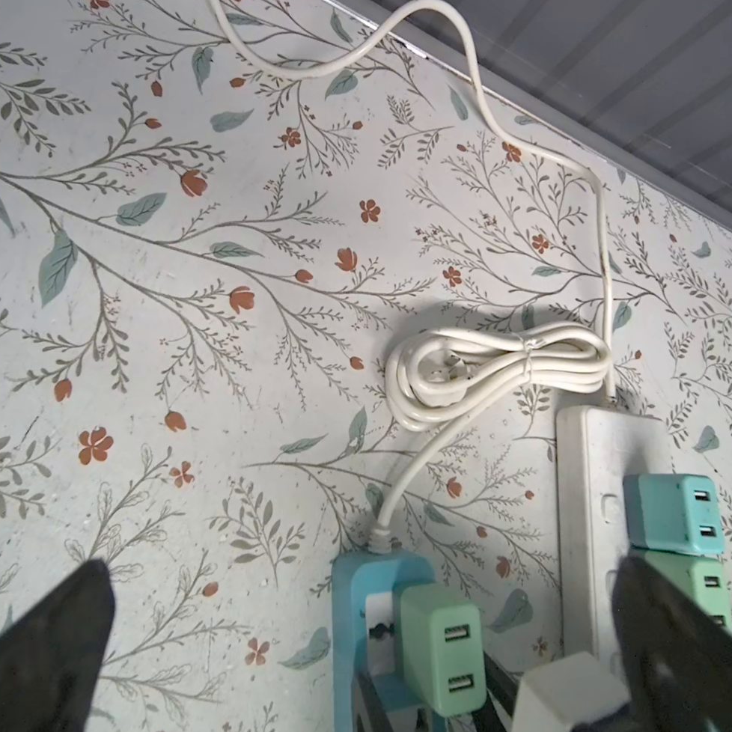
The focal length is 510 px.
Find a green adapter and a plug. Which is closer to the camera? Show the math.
Green adapter: at (438, 622), depth ~ 22.1 cm
Plug: at (672, 503), depth ~ 30.0 cm
Depths: 22.1 < 30.0
Closer: green adapter
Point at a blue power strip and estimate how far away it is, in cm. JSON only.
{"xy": [363, 575], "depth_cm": 25.7}
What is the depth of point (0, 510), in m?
0.237
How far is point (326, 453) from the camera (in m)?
0.299
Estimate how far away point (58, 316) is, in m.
0.266
